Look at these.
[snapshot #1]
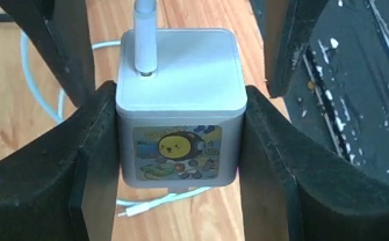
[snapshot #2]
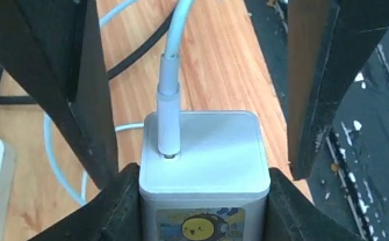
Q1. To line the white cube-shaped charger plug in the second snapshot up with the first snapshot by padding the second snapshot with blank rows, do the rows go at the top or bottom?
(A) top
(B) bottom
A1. (B) bottom

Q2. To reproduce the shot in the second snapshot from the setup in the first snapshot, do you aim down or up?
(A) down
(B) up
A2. (B) up

